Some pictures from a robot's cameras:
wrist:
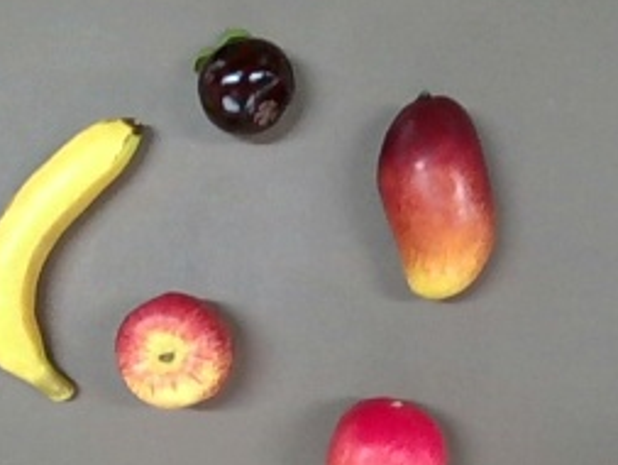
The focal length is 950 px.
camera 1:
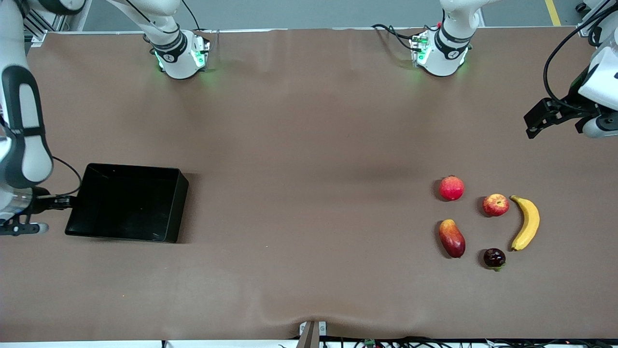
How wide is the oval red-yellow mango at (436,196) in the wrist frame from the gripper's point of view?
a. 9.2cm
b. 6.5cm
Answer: b
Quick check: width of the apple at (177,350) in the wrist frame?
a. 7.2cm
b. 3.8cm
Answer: a
